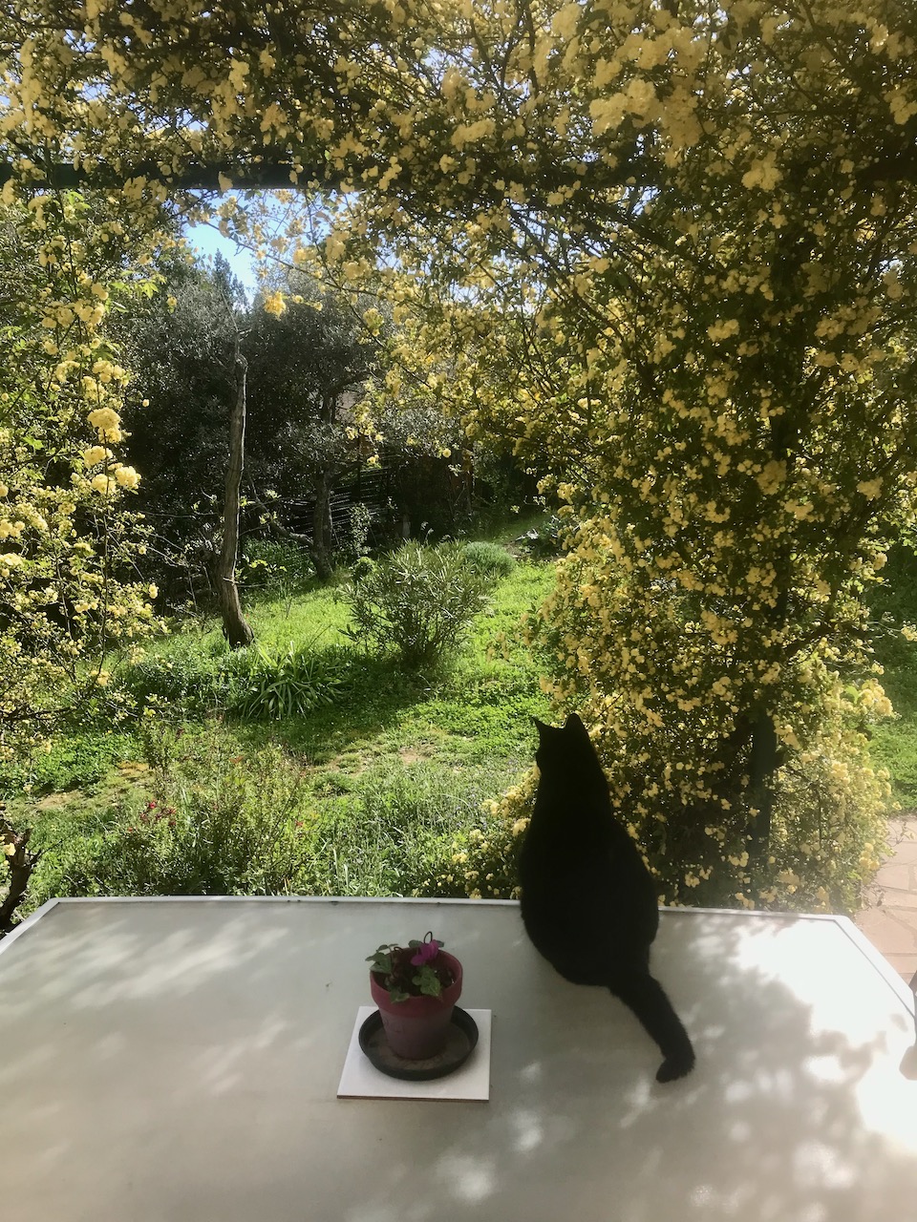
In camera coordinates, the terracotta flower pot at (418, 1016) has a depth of 99.9 cm.
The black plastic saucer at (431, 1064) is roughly 12.8 cm across.
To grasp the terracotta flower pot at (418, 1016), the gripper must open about 11.4 cm.
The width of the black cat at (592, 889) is 15.9 cm.
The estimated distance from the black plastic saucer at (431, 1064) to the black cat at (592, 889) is 26.9 cm.
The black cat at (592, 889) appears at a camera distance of 107.3 cm.
